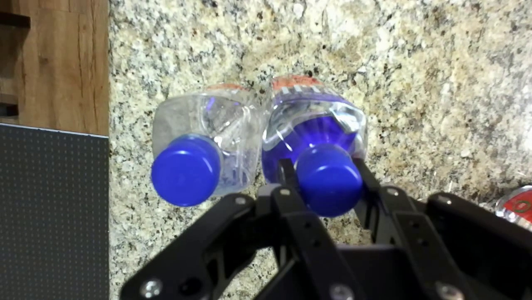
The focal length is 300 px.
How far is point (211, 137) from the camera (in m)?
0.156
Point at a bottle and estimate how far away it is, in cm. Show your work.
Location: (314, 133)
Edges: (262, 139), (365, 152)
Size in pixels = √((365 − 262)² + (152 − 139)²) = 104 px
Actual size ≈ 6.0 cm
Depth = focal length × actual size / size in pixels = 300 × 6.0 / 104 = 17.3 cm
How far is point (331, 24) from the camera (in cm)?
28.9
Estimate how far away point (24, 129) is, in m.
1.180
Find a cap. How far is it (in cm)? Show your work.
Location: (185, 168)
Edges: (185, 134), (185, 206)
Size in pixels = 206 − 134 = 72 px
Actual size ≈ 3.2 cm
Depth = focal length × actual size / size in pixels = 300 × 3.2 / 72 = 13.3 cm
